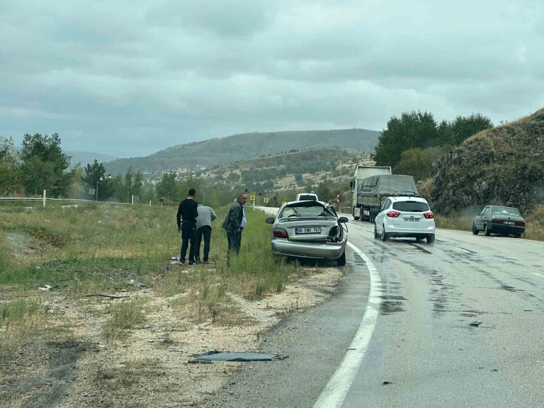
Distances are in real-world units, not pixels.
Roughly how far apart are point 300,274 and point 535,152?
38940mm

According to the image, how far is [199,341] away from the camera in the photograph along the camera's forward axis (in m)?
7.50

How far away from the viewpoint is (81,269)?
565 inches

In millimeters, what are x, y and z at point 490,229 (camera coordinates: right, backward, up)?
(10902, -32688, -1284)

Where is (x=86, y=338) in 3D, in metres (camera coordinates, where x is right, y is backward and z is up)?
(-2.16, -7.63, -1.56)

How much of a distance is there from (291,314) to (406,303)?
2127 millimetres

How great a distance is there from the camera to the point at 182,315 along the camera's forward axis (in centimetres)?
922

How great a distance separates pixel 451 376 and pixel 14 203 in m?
39.5

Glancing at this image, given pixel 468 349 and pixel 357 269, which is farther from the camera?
pixel 357 269

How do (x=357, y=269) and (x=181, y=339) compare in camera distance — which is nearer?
(x=181, y=339)

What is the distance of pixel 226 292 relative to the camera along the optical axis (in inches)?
454

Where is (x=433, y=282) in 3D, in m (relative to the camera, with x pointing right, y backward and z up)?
(3.29, -13.35, -1.60)

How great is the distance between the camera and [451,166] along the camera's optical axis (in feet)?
180

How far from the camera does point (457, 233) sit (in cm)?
3506

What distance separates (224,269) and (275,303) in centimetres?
385

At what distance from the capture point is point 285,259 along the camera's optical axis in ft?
52.0

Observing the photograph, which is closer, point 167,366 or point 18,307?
point 167,366

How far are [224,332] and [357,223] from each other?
124ft

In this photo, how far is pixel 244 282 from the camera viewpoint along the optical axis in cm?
1239

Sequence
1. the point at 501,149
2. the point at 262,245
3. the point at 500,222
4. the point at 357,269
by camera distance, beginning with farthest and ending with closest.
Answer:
the point at 501,149 → the point at 500,222 → the point at 262,245 → the point at 357,269

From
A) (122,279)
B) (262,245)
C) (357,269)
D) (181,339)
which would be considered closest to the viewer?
(181,339)

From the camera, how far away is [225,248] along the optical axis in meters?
20.6

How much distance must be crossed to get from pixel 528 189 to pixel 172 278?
37.7 m
